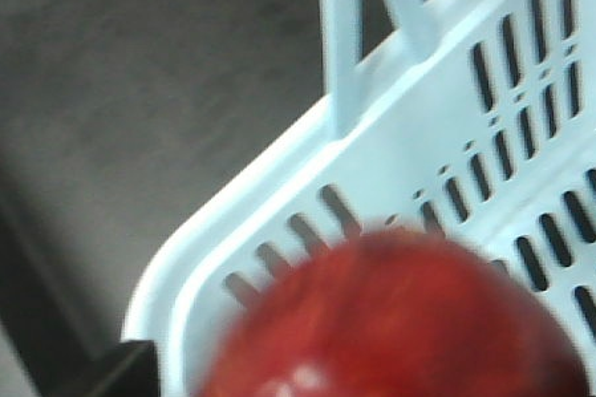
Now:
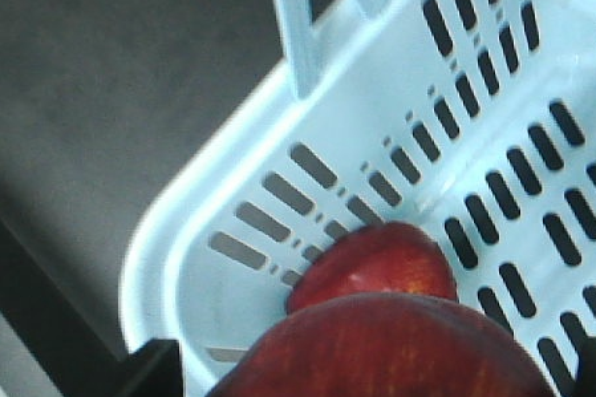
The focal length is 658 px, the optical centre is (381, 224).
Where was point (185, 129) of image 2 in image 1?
[217, 162]
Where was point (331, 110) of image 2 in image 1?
[368, 154]
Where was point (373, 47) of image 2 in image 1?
[420, 91]
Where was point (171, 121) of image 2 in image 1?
[204, 153]
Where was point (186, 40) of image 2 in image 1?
[229, 74]
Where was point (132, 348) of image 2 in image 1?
hidden
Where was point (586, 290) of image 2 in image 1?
out of view
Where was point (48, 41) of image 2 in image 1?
[94, 64]
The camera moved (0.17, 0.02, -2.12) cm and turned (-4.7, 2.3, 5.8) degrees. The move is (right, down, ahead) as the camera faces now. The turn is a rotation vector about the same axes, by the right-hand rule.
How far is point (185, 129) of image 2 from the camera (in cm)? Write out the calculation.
In image 1: (217, 162)
Lens distortion: small
With the camera's turn undone = (217, 162) rotated by (4.7, -2.3, -5.8) degrees = (179, 125)
Parallax in x = 179 - 185 = -6 px, too small to triangulate
Depth ≈ 45.8 cm
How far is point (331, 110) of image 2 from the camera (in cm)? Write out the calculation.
In image 1: (368, 154)
Lens distortion: small
With the camera's turn undone = (368, 154) rotated by (4.7, -2.3, -5.8) degrees = (331, 102)
Parallax in y = 102 - 110 = -8 px, too small to triangulate
Depth ≈ 26.9 cm
